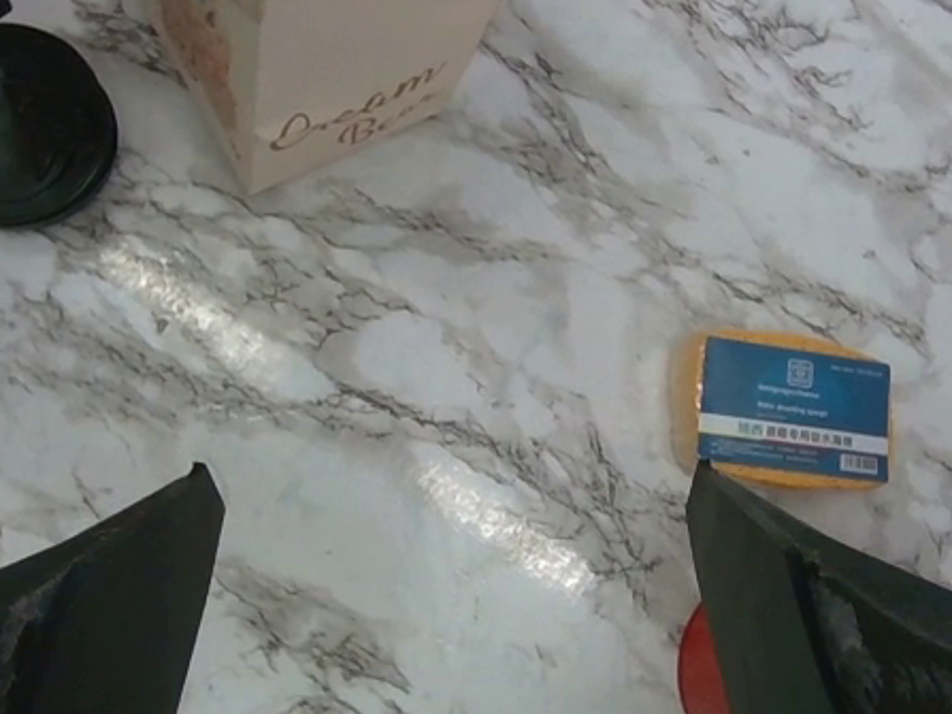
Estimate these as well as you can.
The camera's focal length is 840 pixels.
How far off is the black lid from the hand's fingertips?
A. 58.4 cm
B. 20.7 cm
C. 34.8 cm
C
